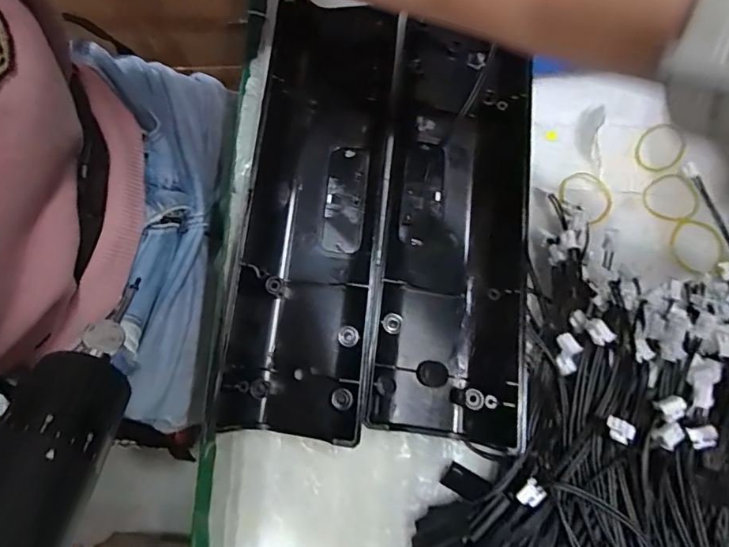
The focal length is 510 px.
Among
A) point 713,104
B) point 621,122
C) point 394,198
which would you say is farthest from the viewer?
point 621,122

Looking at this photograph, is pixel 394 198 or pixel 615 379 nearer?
pixel 615 379

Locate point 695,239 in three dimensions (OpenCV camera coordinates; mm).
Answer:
(180, -21, 300)

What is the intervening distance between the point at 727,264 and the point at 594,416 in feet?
0.422

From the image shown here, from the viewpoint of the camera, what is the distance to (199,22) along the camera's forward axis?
0.707 meters

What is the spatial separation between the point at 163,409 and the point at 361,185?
31.6cm

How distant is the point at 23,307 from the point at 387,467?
22.0 cm

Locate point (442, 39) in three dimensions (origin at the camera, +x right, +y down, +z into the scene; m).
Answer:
(0.046, -0.140, 0.297)

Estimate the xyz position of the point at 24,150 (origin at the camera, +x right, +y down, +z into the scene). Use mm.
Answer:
(-175, -63, 241)

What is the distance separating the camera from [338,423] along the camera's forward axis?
0.260 metres

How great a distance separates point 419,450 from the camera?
0.873 feet

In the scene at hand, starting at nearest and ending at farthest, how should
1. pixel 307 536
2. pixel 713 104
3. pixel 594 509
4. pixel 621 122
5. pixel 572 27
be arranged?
1. pixel 713 104
2. pixel 572 27
3. pixel 594 509
4. pixel 307 536
5. pixel 621 122

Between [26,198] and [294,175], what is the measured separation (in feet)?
0.477

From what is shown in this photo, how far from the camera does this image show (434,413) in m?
0.264

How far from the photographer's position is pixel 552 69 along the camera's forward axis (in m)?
0.308

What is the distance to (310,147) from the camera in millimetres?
282

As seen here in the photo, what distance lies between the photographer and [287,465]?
26.1cm

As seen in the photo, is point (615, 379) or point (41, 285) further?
point (41, 285)

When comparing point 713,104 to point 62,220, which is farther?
point 62,220

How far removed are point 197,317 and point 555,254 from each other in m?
0.319

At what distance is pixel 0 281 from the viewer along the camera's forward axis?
0.247m

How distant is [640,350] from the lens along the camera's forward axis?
23.3 cm

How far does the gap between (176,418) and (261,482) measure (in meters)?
0.257
